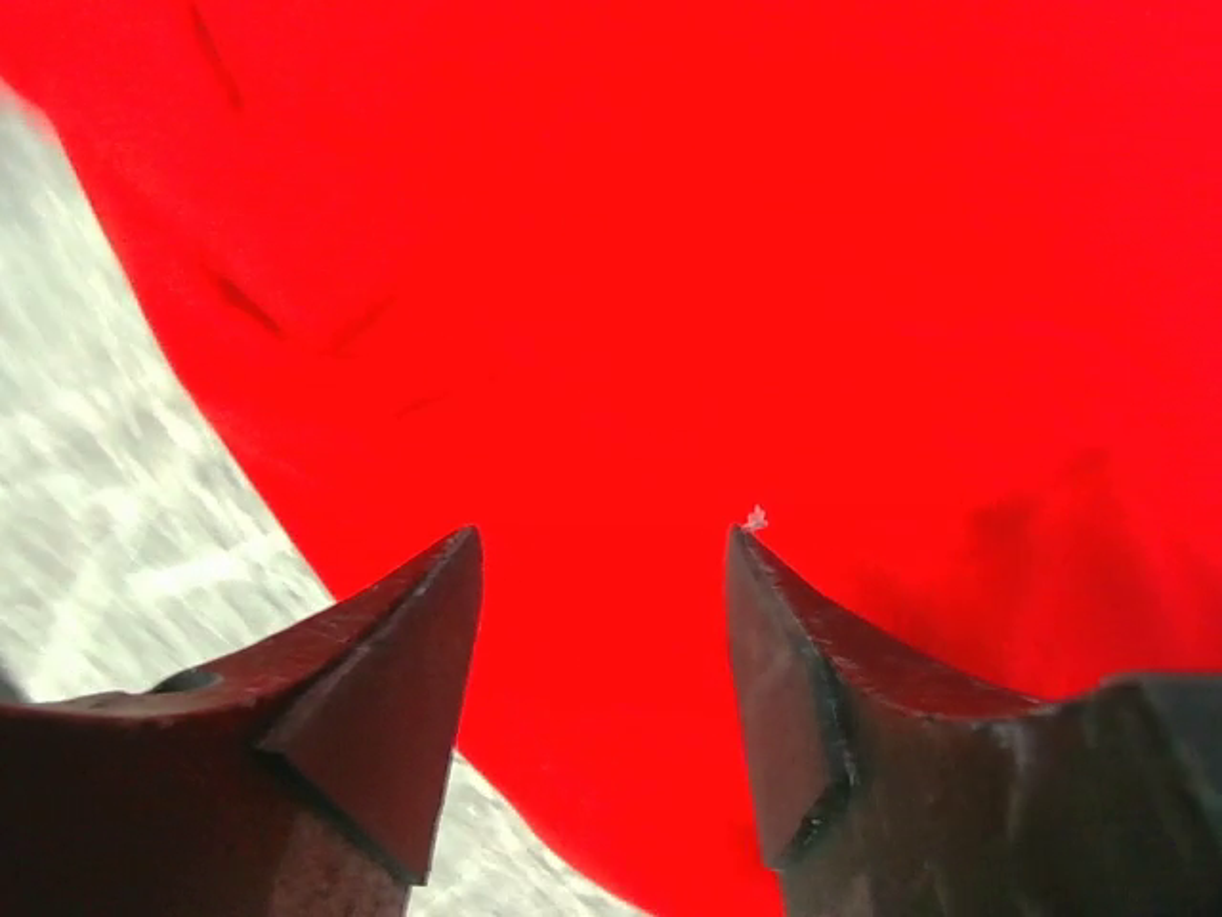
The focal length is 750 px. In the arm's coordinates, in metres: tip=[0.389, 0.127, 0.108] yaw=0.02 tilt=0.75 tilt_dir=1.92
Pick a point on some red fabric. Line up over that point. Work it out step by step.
Red fabric: at (583, 277)
Spot straight below the gripper: (693, 469)
Error right in the picture ≈ -0.034 m
Error up in the picture ≈ 0.058 m
Picture right, in the arm's axes = (cos(yaw), sin(yaw)) = (cos(0.02), sin(0.02)) = (1.000, 0.020)
Picture up, in the arm's axes = (-sin(yaw), cos(yaw)) = (-0.020, 1.000)
Move = error right * picture right + error up * picture up = -0.034 * (1.000, 0.020) + 0.058 * (-0.020, 1.000) = (-0.035, 0.057) m
New position = tip + move = (0.389, 0.127) + (-0.035, 0.057) = (0.354, 0.184) m
Distance to move = sqrt((-0.035)^2 + 0.057^2) = 0.067 m
Lined up already (within 0.02 m)? 0.067 >= 0.02, so no
